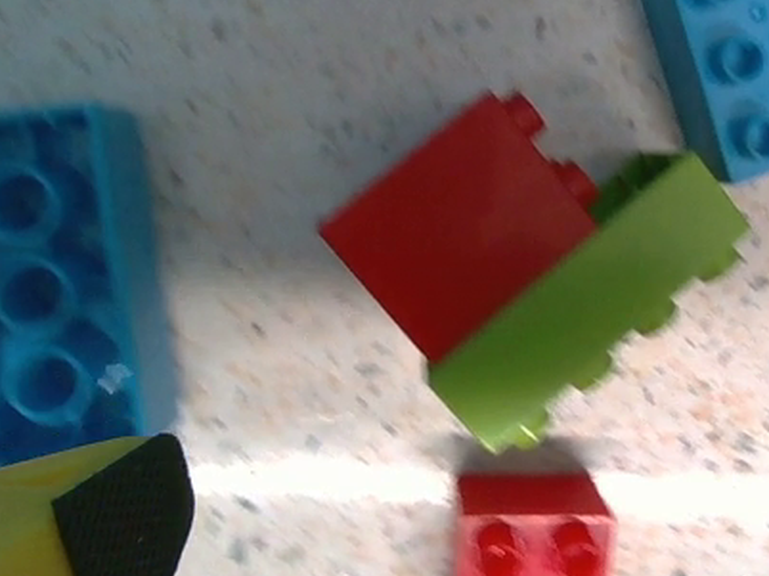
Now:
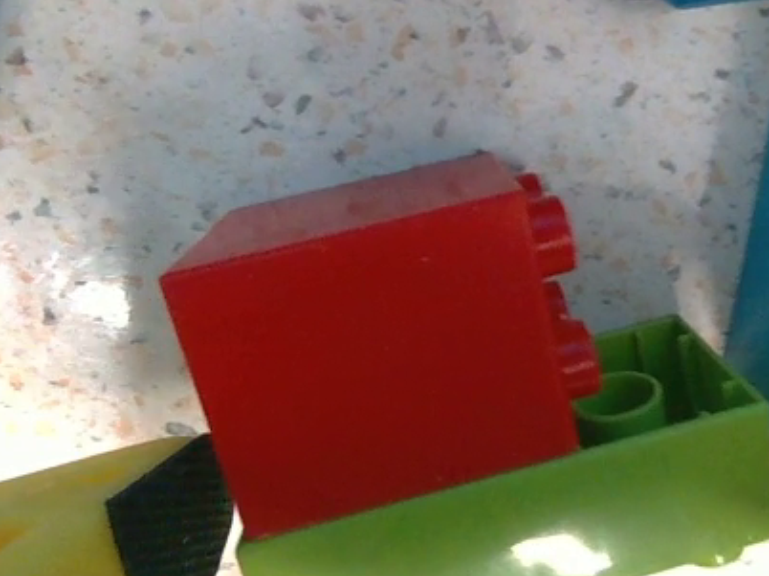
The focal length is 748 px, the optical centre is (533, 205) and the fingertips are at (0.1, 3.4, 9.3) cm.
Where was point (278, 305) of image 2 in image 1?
[386, 215]
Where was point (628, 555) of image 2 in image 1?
[656, 287]
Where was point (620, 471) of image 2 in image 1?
[628, 233]
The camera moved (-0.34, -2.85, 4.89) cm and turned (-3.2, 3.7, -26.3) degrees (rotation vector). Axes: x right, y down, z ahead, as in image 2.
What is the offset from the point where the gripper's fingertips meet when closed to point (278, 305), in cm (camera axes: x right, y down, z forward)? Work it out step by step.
In image 1: (386, 215)
Lens distortion: small
Without the rotation = (386, 215) rotated by (3.2, -3.7, 26.3) degrees = (357, 96)
Parallax in y = 96 - 305 = -209 px
Pixels from centre = 96 - 205 = -109 px
Depth = (focal length · move down - pixels from centre · move ahead) / parallax = (748 · (-2.85) - (-109) · 4.89) / (-209) = (-2131.8 - (-533.01)) / (-209) = -1598.79 / (-209) = 7.6 cm
Right of the camera = (x - centre x) · depth / focal length = (278 - 533) · 7.6 / 748 = -2.6 cm
Down from the camera = (y - centre y) · depth / focal length = (305 - 205) · 7.6 / 748 = 1.0 cm
Offset = (right, down, depth) - fingertips = (-2.6, 1.0, 7.6) - (0.1, 3.4, 9.3) = (-2.7, -2.4, -1.7) cm
Is that point where the fingertips would close? no
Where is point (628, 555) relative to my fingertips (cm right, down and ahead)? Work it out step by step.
In image 1: (656, 287)
Lens distortion: small
Without the rotation = (656, 287) rotated by (3.2, -3.7, 26.3) degrees = (569, 280)
Parallax in y = 280 - 555 = -275 px
Pixels from centre = 280 - 205 = 75 px
Depth = (focal length · move down - pixels from centre · move ahead) / parallax = (748 · (-2.85) - 75 · 4.89) / (-275) = (-2131.8 - 366.75) / (-275) = -2498.55 / (-275) = 9.1 cm
Right of the camera = (x - centre x) · depth / focal length = (628 - 533) · 9.1 / 748 = 1.2 cm
Down from the camera = (y - centre y) · depth / focal length = (555 - 205) · 9.1 / 748 = 4.3 cm
Offset = (right, down, depth) - fingertips = (1.2, 4.3, 9.1) - (0.1, 3.4, 9.3) = (1.1, 0.9, -0.2) cm
Is that point where the fingertips would close? yes
